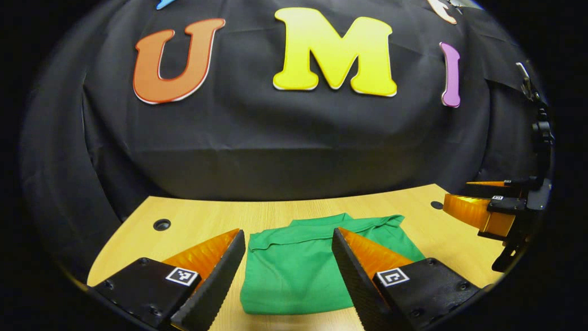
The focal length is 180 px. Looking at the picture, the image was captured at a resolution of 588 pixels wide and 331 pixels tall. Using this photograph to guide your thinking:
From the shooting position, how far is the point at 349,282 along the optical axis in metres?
0.090

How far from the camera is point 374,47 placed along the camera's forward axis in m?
0.348

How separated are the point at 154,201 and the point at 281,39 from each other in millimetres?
636

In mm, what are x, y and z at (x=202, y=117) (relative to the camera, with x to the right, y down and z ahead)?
(-227, -133, 394)

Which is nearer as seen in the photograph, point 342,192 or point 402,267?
point 402,267

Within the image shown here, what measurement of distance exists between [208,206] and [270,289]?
12.46 inches

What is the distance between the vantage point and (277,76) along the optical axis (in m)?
0.377

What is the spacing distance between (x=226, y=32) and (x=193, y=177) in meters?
0.466

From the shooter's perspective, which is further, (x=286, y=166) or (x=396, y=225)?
(x=286, y=166)

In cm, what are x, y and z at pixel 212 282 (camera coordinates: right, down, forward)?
(-4.2, 7.0, 6.9)

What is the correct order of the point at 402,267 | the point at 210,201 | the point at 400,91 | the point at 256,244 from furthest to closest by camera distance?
the point at 210,201 → the point at 400,91 → the point at 256,244 → the point at 402,267

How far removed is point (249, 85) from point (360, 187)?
1.468ft

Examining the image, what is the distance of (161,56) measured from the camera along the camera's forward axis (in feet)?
1.014

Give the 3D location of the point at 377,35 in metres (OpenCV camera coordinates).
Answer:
(0.234, -0.400, 0.331)

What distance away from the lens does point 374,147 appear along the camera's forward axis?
0.455 meters

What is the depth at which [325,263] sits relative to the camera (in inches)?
10.71

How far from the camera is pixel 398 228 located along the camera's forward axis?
0.354m

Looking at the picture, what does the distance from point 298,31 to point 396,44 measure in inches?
11.02

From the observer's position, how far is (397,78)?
14.94 inches

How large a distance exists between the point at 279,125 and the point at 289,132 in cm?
3.0

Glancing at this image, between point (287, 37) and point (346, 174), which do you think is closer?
point (287, 37)

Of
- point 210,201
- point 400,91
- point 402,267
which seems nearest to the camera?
point 402,267

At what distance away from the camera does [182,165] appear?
17.05 inches
